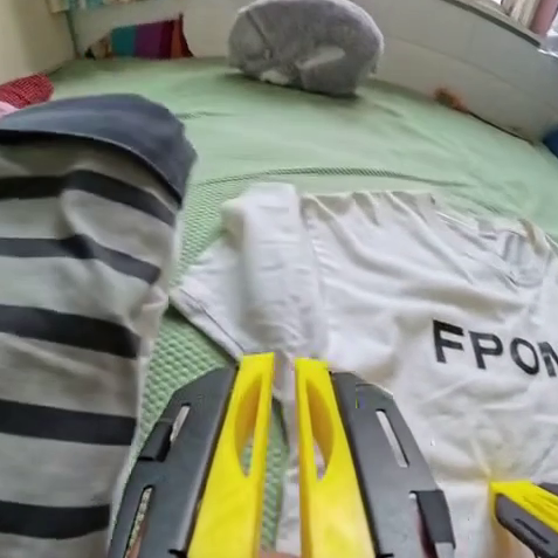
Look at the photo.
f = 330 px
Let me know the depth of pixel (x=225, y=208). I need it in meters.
About 0.320m from the camera.
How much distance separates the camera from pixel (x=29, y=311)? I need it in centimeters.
It's roughly 10.3cm from the lens.
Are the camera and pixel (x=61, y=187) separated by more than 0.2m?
no
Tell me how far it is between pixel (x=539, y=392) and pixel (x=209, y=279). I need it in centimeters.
They're about 31.7cm apart.
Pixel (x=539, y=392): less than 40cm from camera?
yes
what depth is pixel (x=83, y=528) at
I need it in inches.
Its depth is about 3.2in.
